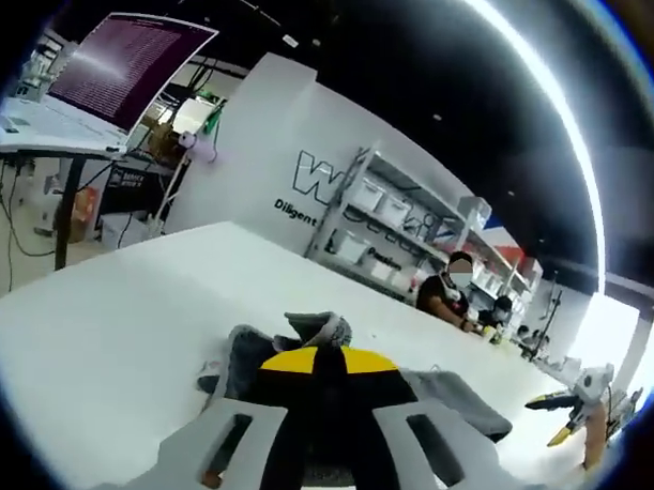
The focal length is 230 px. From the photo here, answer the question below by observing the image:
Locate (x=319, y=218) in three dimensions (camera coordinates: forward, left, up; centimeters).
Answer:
(268.9, 8.9, 31.2)

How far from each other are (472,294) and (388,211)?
2.60 meters

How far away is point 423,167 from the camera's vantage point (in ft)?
9.37

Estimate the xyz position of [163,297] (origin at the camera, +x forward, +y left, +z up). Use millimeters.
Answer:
(214, 196, -63)

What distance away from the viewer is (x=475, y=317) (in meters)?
1.17

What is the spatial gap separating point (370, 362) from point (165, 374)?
0.16 meters

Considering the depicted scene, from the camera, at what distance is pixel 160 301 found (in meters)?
0.20

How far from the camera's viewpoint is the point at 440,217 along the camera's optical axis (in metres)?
3.00

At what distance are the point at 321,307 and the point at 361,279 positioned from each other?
7.805 ft

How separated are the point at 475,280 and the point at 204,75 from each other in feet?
16.78

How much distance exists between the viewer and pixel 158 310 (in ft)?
0.62

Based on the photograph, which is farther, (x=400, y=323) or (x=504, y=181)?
(x=504, y=181)

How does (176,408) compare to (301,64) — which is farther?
(301,64)

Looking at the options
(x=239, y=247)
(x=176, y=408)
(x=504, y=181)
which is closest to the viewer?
(x=176, y=408)

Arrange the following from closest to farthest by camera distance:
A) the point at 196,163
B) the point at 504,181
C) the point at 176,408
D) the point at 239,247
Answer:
the point at 176,408
the point at 239,247
the point at 196,163
the point at 504,181

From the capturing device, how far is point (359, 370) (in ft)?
0.27

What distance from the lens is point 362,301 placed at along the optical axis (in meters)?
0.74

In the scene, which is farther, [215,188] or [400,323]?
[215,188]

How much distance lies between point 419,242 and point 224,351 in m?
2.39

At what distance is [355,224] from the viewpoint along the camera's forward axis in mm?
2804

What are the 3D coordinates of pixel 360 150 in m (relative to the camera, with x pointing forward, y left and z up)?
(2.662, -0.415, 1.190)

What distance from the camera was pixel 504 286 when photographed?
2.85 m

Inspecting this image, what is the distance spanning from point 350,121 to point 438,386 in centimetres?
292.0
